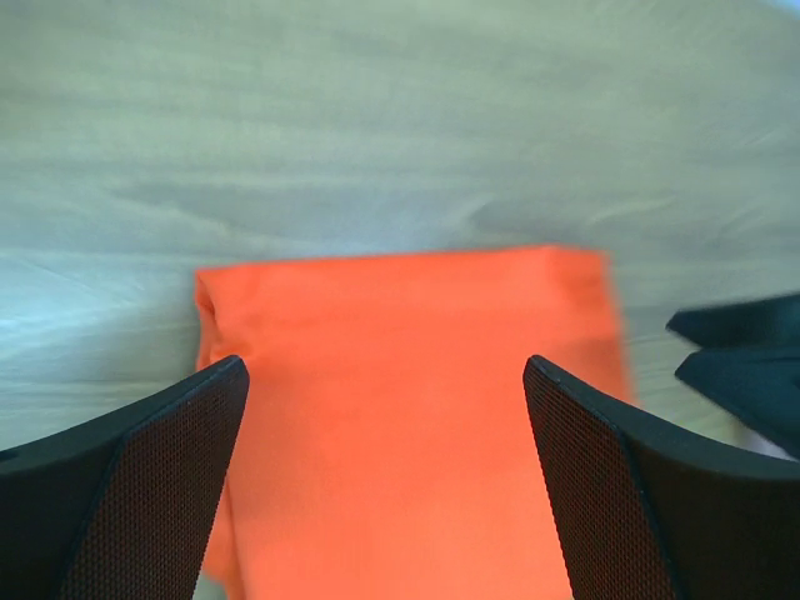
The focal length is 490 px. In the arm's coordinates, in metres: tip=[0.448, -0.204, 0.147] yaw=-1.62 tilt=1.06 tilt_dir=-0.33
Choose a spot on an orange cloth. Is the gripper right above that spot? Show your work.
Orange cloth: pixel (384, 481)
Going straight down, the gripper lands at: (298, 366)
Offset right in the image ≈ 0.046 m
Offset up in the image ≈ -0.059 m
Image right, in the arm's axes = (cos(yaw), sin(yaw)) = (cos(-1.62), sin(-1.62)) = (-0.049, -0.999)
Image up, in the arm's axes = (-sin(yaw), cos(yaw)) = (0.999, -0.049)
Move = offset right · image right + offset up · image up = 0.046 · (-0.049, -0.999) + (-0.059) · (0.999, -0.049) = (-0.061, -0.043) m
Goal = tip + move = (0.448, -0.204) + (-0.061, -0.043) = (0.387, -0.247) m
Distance to move = √((-0.061)² + (-0.043)²) = 0.075 m
Lined up (within 0.02 m)? 0.075 ≥ 0.02, so no
